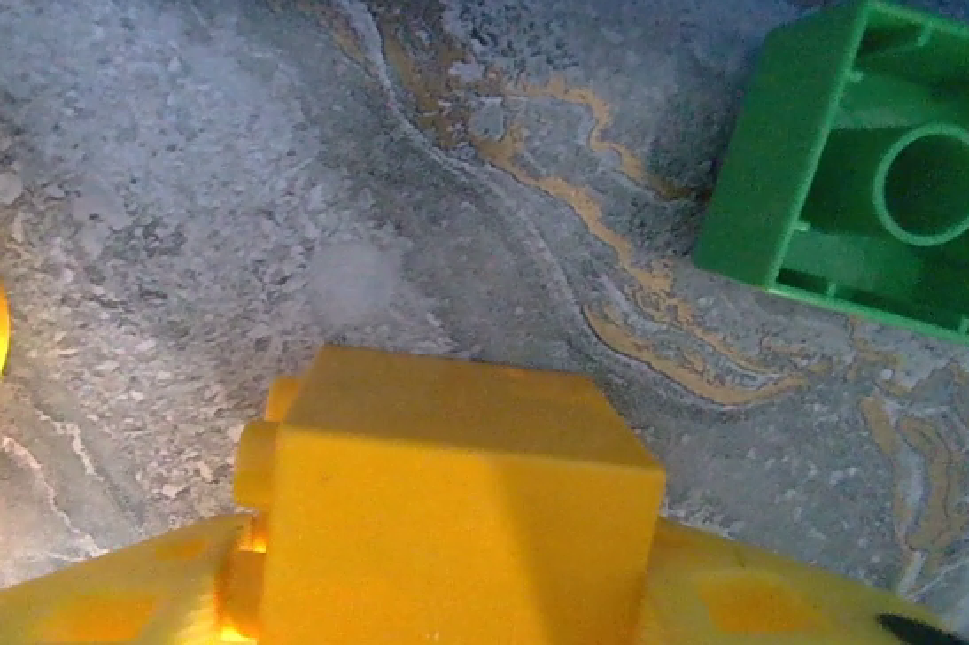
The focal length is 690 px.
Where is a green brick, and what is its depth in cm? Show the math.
Location: (863, 178)
Endpoints: (832, 306), (907, 9)
Span in the image = √((907 − 832)² + (306 − 9)²) = 306 px
Actual span ≈ 3.1 cm
Depth = focal length × actual span ÷ span in the image = 690 × 3.1 ÷ 306 = 7.0 cm
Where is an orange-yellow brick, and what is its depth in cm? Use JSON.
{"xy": [456, 497], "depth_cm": 7.0}
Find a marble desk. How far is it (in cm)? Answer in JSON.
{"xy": [199, 124], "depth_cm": 9.1}
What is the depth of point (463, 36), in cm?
9.0
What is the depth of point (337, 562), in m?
0.071
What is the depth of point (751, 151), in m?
0.085
